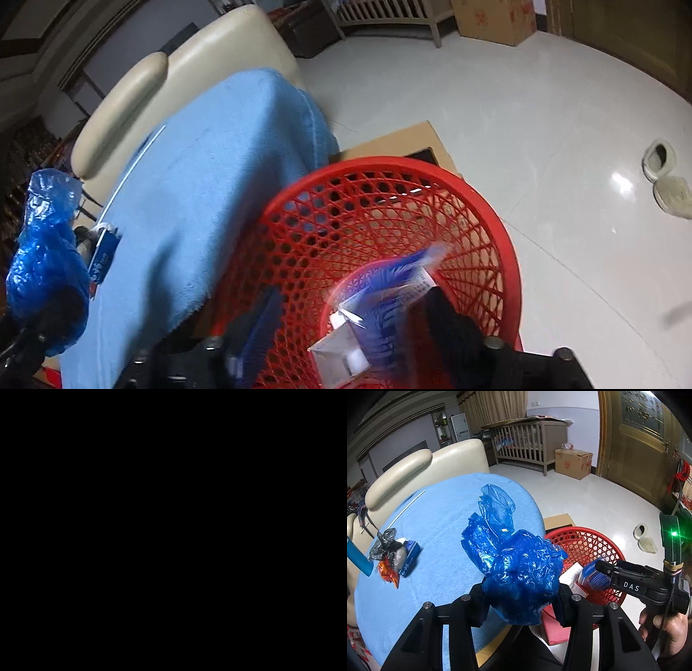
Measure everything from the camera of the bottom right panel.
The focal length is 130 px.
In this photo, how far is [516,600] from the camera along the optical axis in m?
0.083

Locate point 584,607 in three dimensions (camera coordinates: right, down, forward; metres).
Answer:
(0.039, 0.041, 0.064)

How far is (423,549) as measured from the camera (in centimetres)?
27.8

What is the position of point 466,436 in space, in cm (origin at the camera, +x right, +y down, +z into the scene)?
(-170.0, -333.9, 309.5)

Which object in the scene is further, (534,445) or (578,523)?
(534,445)

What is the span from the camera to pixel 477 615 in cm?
6.7

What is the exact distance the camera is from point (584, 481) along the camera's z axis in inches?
62.77

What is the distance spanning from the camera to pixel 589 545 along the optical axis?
34.0 centimetres

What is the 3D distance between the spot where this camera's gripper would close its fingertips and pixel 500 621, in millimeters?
95

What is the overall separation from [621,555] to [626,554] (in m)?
0.854

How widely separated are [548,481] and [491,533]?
1785 mm

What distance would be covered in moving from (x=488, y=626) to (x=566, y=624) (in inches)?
5.66

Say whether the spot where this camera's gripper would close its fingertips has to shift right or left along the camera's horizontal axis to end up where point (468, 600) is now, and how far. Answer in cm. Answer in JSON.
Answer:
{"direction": "left", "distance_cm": 3.2}

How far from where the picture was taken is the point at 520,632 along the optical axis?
0.554ft

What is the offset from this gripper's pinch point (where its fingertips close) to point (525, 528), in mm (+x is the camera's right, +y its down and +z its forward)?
(14, -56, 145)

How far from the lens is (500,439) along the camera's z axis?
1.869 meters

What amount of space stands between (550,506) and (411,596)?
1.318 m

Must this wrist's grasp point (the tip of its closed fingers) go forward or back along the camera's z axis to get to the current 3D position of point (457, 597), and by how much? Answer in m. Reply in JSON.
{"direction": "forward", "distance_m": 0.063}

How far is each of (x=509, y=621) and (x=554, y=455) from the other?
2.086 meters

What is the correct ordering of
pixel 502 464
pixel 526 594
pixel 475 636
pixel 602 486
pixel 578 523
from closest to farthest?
pixel 526 594 → pixel 475 636 → pixel 578 523 → pixel 602 486 → pixel 502 464

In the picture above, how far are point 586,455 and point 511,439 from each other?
3.943ft

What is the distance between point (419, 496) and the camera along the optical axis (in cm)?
54.1

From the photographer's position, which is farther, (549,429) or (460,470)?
(549,429)

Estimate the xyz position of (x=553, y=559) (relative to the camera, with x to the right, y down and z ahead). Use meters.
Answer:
(0.025, 0.015, 0.092)

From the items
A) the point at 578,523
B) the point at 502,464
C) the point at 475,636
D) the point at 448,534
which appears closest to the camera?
the point at 475,636

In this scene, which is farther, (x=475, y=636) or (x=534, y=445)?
(x=534, y=445)

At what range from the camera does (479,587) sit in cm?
9.1
